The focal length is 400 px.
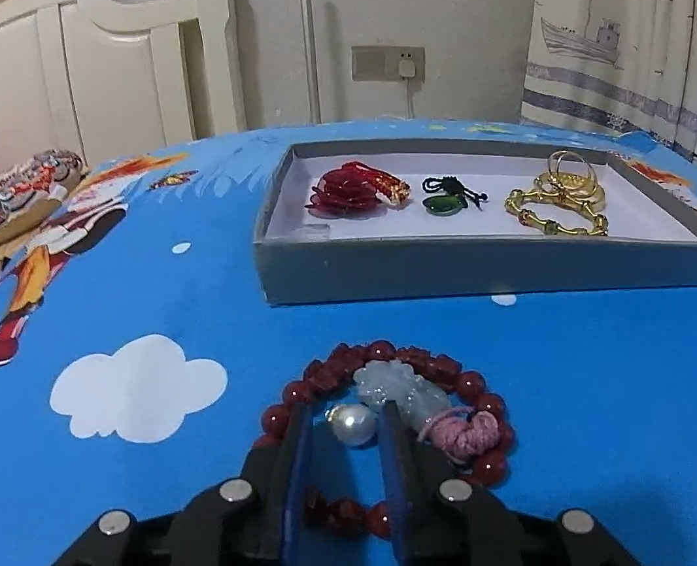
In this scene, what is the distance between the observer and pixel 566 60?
0.595 m

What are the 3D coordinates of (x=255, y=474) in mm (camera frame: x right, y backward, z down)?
(-20, -79, 41)

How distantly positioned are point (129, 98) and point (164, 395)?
0.946m

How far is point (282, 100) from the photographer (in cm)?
89.8

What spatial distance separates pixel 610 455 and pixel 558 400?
0.031 m

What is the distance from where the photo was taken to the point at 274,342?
0.547 ft

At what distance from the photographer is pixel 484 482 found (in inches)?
4.09

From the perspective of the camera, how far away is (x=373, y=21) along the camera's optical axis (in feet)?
2.645

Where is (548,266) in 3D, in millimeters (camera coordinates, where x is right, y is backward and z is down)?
(95, -176, -9)

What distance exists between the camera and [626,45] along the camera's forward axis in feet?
1.745

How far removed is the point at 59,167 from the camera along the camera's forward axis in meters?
0.599

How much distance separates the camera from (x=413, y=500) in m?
0.070

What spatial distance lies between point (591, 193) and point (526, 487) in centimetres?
24.9

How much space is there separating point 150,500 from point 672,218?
14.07 inches

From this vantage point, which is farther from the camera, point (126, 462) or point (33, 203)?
point (33, 203)

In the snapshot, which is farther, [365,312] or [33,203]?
[33,203]

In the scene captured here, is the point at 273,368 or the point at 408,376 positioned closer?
the point at 408,376

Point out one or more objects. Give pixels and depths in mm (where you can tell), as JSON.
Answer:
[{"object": "white pearl", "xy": [354, 423], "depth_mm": 122}, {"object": "blue cartoon cloth", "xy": [151, 291], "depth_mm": 203}, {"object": "red bead bracelet", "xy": [416, 361]}, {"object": "grey tray", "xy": [491, 272], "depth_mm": 177}, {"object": "green pendant", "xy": [444, 199], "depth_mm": 260}, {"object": "white headboard", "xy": [40, 76], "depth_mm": 713}]
